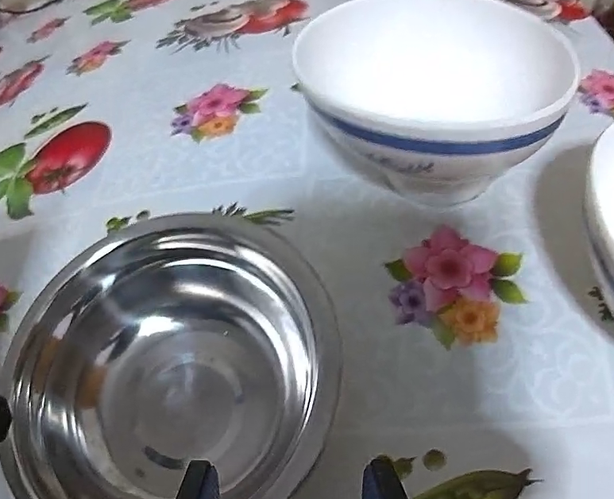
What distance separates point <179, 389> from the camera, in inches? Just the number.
6.8

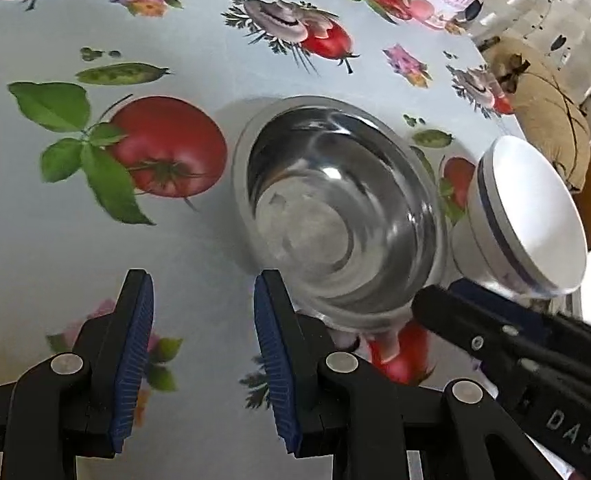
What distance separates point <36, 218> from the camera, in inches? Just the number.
6.7

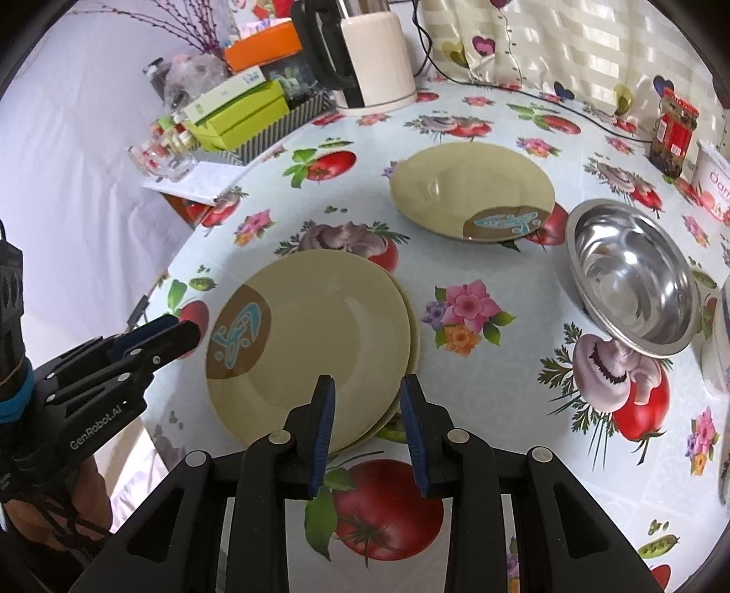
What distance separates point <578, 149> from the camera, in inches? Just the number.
9.2

